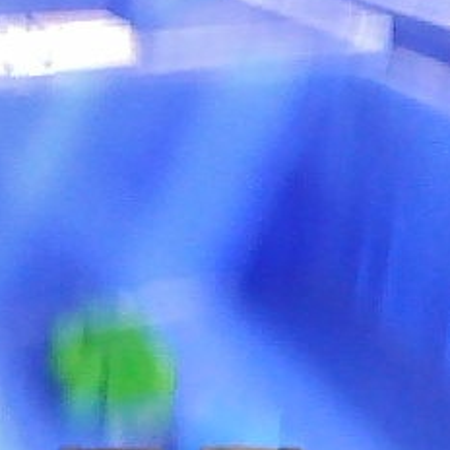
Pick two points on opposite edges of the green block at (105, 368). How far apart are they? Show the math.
Actual size ≈ 7.0 cm
Opposite edges: (51, 368), (173, 368)
Size in the image = 173 - 51 = 122 px
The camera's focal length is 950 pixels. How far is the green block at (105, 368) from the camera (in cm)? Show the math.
Depth = focal length · actual size / size in the image = 950 · 7.0 / 122 = 54.5 cm
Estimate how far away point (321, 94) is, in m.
0.591
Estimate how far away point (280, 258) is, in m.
0.636
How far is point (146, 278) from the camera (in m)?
0.618
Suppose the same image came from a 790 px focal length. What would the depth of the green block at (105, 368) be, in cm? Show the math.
Depth = focal length · actual size / size in the image = 790 · 7.0 / 122 = 45.3 cm
